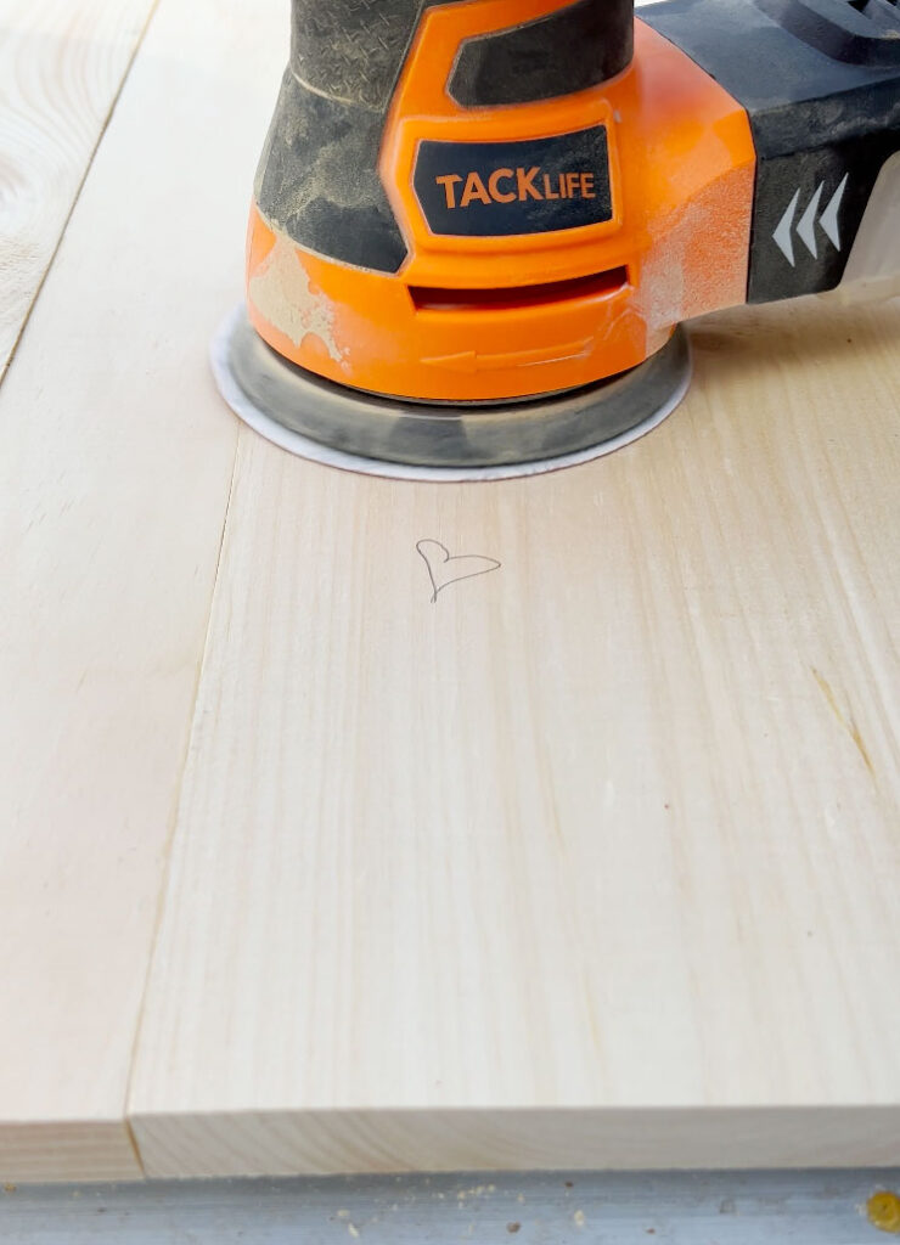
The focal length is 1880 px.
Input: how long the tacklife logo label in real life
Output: 48 mm.
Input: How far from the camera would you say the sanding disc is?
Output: 502 mm.
